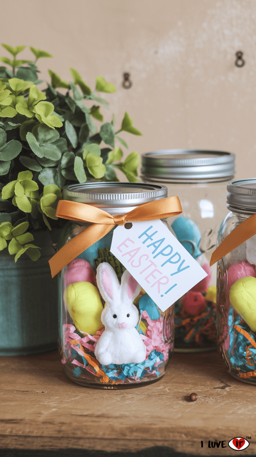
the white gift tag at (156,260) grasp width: 39 mm.
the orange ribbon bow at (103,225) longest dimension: 95 mm.
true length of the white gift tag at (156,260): 63 mm.
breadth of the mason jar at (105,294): 75 mm.
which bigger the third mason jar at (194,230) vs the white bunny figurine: The third mason jar.
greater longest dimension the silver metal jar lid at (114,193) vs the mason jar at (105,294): The mason jar.
